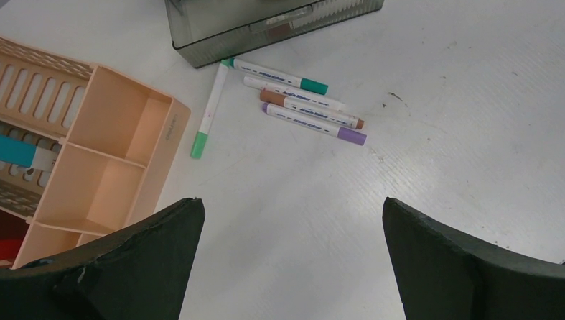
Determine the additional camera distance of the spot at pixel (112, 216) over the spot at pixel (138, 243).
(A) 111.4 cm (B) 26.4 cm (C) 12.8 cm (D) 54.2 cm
B
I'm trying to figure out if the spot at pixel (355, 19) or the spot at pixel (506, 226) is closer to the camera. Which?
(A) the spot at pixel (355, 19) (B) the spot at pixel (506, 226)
B
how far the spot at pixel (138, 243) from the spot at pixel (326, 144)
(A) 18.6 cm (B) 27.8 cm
B
